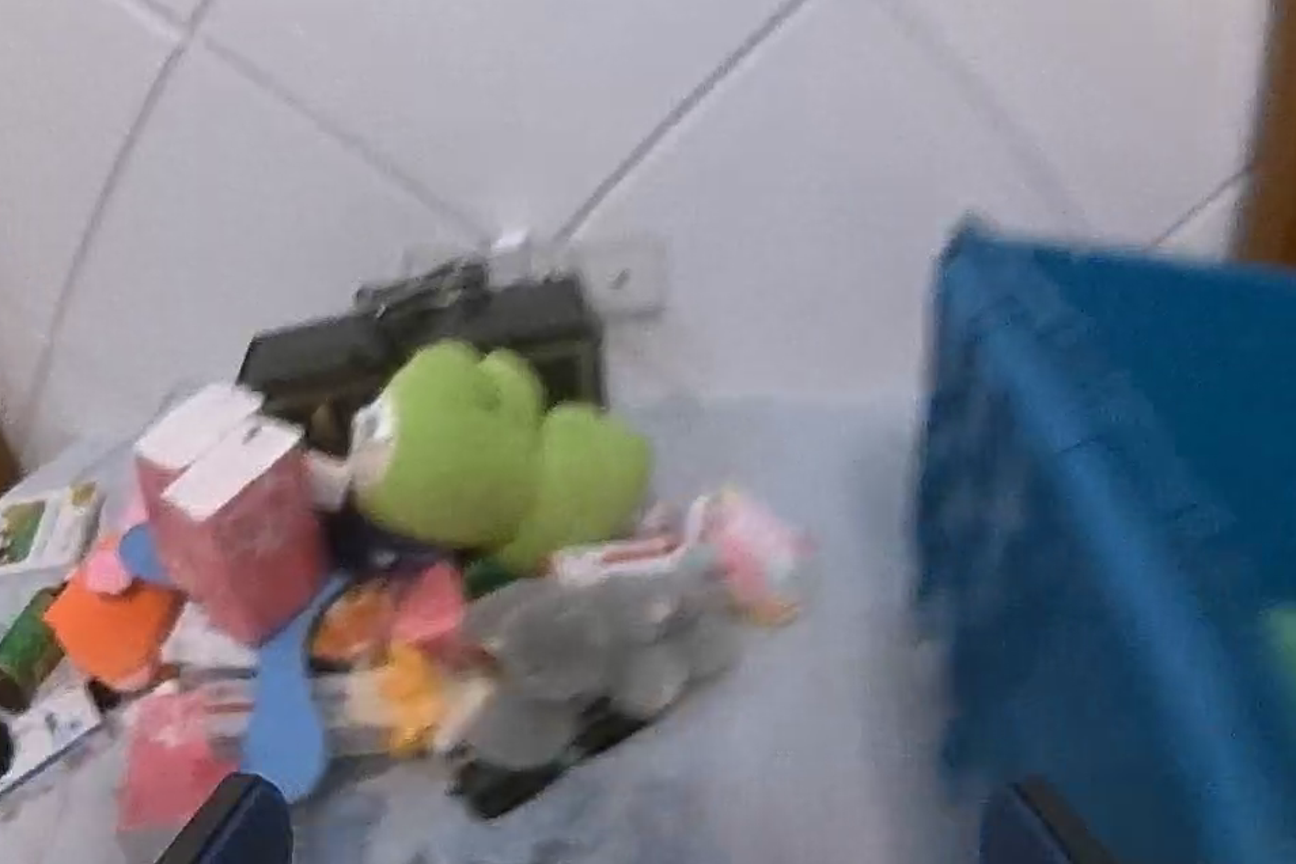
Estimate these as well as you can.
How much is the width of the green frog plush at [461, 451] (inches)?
5.1 in
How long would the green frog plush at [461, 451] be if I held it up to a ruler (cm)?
20.3 cm
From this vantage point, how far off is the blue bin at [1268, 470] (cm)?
46.8 cm
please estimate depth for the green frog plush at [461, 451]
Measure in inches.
20.2 in
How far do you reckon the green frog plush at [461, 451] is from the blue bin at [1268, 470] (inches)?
21.9 in
